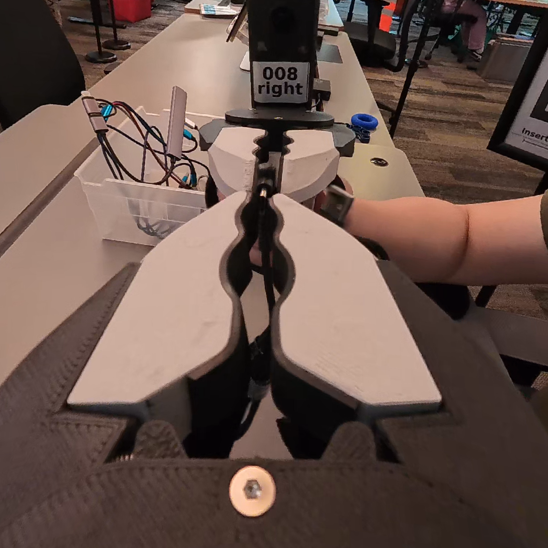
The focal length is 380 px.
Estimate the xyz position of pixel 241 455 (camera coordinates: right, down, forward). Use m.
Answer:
(-0.027, 0.142, 0.336)

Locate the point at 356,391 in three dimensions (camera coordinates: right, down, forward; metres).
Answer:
(0.014, 0.019, 0.069)

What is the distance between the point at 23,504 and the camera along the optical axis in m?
0.056

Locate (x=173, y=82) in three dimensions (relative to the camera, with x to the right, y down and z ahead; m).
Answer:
(-0.278, -0.533, 0.986)

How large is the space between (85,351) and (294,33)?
235 millimetres

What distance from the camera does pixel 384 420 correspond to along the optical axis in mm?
66

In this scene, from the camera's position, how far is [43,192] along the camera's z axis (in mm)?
541

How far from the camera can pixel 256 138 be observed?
0.648 ft

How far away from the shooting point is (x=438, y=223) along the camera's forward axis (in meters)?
0.442

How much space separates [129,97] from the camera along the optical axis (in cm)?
87.4

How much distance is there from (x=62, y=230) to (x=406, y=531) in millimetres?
536

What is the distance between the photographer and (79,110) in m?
0.746

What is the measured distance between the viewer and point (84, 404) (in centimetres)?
6.7

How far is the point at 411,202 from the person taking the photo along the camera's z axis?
450 mm
